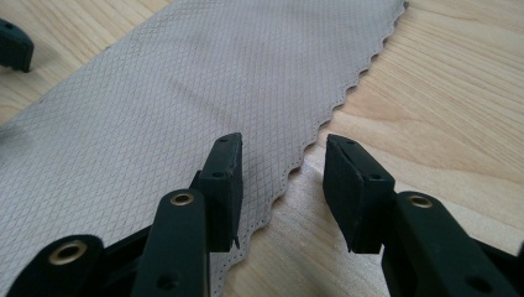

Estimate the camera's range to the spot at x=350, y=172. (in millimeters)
75 millimeters from the camera.

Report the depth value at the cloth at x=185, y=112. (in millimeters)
Around 116 millimeters.

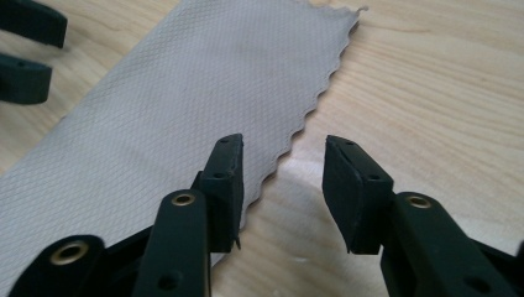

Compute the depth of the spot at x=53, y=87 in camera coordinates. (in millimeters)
The depth is 172 millimeters.

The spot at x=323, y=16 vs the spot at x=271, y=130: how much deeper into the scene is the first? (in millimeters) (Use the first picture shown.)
Around 60 millimeters deeper.

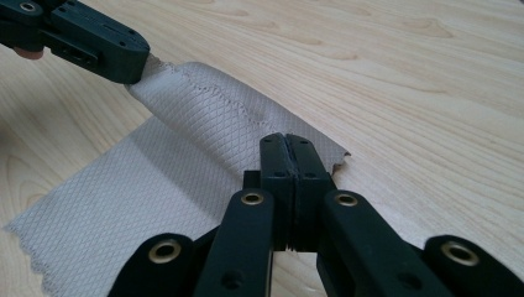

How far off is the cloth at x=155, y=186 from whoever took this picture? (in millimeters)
Roughly 161 millimeters.

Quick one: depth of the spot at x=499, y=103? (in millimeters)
Its depth is about 167 millimeters.

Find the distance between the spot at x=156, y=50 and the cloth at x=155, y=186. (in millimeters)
That's roughly 139 millimeters.

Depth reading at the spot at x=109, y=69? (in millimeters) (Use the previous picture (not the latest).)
About 174 millimeters.

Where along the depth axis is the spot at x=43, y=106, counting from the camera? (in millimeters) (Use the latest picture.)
It's about 215 millimeters away.

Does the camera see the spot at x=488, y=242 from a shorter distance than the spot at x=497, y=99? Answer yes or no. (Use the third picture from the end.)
yes

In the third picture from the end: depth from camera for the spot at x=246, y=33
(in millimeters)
Roughly 159 millimeters from the viewpoint.

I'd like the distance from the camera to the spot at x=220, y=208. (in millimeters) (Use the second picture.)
71 millimeters or so.

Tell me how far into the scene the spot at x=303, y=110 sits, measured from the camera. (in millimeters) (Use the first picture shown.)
Depth: 122 millimeters.

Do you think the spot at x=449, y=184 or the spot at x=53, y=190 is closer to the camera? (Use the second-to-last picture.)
The nearer one is the spot at x=449, y=184.

